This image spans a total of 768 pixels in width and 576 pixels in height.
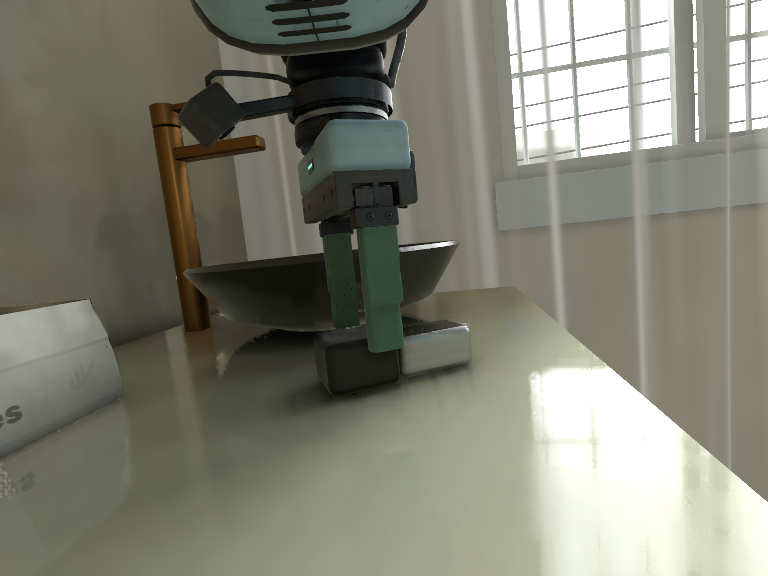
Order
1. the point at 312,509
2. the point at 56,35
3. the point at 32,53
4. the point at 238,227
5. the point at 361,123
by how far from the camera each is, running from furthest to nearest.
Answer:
the point at 238,227 > the point at 56,35 > the point at 32,53 > the point at 361,123 > the point at 312,509

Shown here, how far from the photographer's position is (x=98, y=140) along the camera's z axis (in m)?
0.533

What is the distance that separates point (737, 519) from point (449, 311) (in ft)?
1.325

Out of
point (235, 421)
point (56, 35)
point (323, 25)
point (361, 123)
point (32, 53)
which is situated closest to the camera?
point (323, 25)

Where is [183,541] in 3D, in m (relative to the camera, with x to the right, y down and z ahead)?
(-0.070, 0.089, 0.144)

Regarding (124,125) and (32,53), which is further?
(124,125)

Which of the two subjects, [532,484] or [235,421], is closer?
[532,484]

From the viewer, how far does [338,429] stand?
0.220 metres

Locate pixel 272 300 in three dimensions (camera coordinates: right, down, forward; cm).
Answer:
(-11.1, 1.2, 41.0)

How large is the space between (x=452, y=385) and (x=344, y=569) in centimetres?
15.5

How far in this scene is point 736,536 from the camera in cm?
12.1

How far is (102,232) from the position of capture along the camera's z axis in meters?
0.527

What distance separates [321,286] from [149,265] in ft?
1.146

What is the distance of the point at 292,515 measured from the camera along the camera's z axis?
15.2 centimetres

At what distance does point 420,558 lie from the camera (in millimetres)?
125

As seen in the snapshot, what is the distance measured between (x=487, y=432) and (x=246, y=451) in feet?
0.392

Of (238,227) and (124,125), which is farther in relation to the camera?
(238,227)

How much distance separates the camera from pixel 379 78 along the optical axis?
266 mm

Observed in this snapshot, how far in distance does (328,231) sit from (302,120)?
0.090 m

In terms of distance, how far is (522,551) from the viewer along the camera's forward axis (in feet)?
0.407

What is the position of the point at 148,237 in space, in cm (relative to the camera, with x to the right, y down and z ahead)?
(-34.5, -7.4, 60.5)

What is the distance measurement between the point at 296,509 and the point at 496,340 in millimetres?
250

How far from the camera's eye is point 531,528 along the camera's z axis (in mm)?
133
